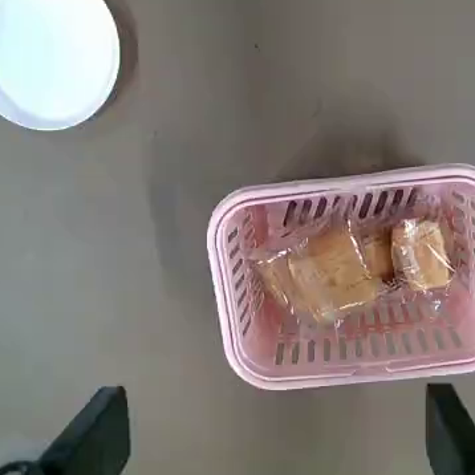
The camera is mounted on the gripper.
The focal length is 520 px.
Q: Operator check: the bread packs at (341, 266) left or right of TCP?
A. left
B. right
A: B
Q: Are my finger tips less than 80cm off from the small pink basket at (356, 358)?
A. Yes
B. No
A: A
Q: How far forward is the bread packs at (341, 266), measured from the fingertips along where the gripper points?
A. 49.3cm
B. 34.1cm
A: B
